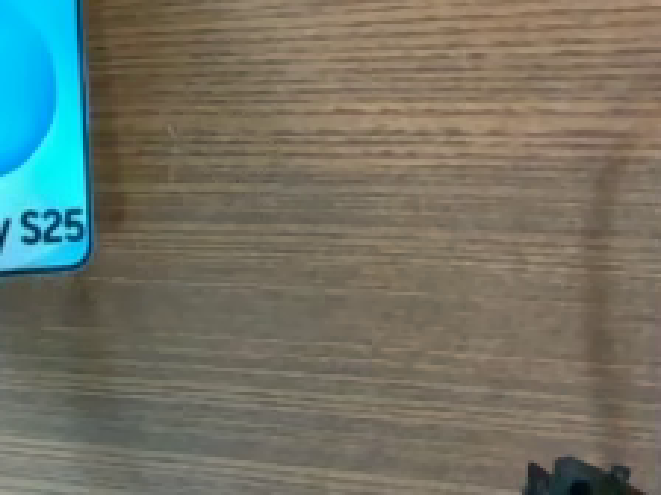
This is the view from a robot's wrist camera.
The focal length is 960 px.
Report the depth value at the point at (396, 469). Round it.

27 centimeters

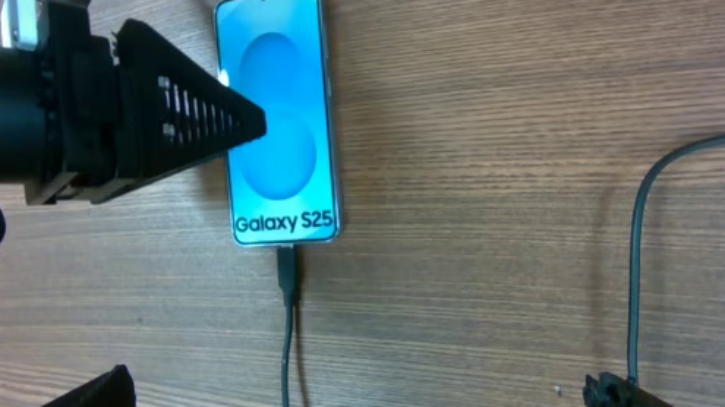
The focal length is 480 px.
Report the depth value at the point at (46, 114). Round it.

19 centimeters

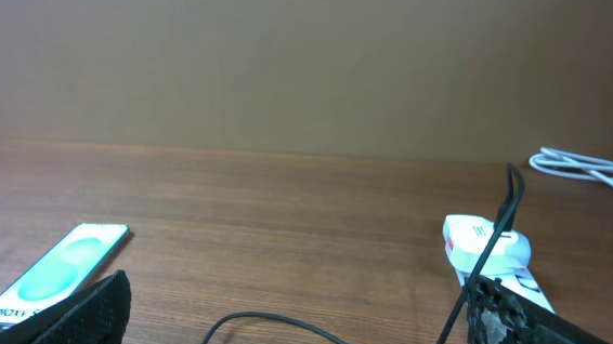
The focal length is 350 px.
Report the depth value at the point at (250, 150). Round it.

65 centimeters

